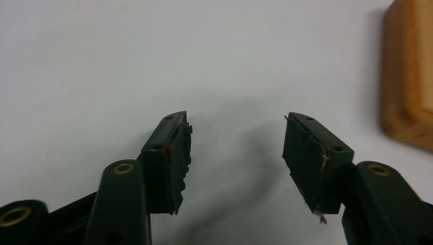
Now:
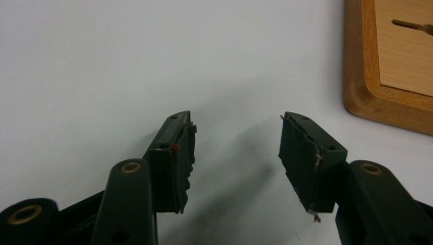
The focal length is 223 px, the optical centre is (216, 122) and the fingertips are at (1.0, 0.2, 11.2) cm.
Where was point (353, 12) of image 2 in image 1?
[393, 37]
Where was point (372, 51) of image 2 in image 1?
[414, 75]
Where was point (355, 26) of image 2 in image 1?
[395, 50]
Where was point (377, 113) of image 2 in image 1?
[419, 138]
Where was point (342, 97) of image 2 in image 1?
[379, 118]
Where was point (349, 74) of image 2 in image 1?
[387, 95]
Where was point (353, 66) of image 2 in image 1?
[393, 89]
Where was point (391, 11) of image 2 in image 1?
out of view
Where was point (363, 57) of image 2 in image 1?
[403, 80]
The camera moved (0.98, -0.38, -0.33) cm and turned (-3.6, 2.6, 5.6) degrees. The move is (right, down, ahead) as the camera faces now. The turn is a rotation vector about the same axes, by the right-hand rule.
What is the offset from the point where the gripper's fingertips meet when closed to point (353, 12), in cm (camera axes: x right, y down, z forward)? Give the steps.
Same point in image 1: (393, 37)
Lens distortion: small
With the camera's turn undone = (393, 37) rotated by (3.6, -2.6, -5.6) degrees = (372, 7)
Disparity in x = 372 − 353 = 19 px
Pixels from centre = 372 − 216 = 156 px
Depth = (focal length × move right − pixels from centre × move ahead) ÷ disparity = (223 × 0.98 − 156 × (-0.33)) ÷ 19 = (218.54 − (-51.48)) ÷ 19 = 270.02 ÷ 19 = 14.2 cm
Right of the camera ≈ 8.9 cm
Down from the camera ≈ -7.1 cm
From the fingertips = (right, down, depth) − fingertips = (8.9, -7.1, 14.2) − (1.0, 0.2, 11.2) = (7.9, -7.3, 3.0) cm
Between the fingers? no
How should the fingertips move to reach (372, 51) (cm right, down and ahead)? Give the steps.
Same point in image 1: (414, 75)
Lens distortion: small
With the camera's turn undone = (414, 75) rotated by (3.6, -2.6, -5.6) degrees = (394, 44)
Disparity in x = 394 − 372 = 22 px
Pixels from centre = 394 − 216 = 178 px
Depth = (focal length × move right − pixels from centre × move ahead) ÷ disparity = (223 × 0.98 − 178 × (-0.33)) ÷ 22 = (218.54 − (-58.74)) ÷ 22 = 277.28 ÷ 22 = 12.6 cm
Right of the camera = (x − centre x) × depth ÷ focal length = (372 − 216) × 12.6 ÷ 223 = 8.8 cm
Down from the camera = (y − centre y) × depth ÷ focal length = (51 − 122) × 12.6 ÷ 223 = -4.0 cm
From the fingertips = (right, down, depth) − fingertips = (8.8, -4.0, 12.6) − (1.0, 0.2, 11.2) = (7.8, -4.2, 1.4) cm
Between the fingers? no
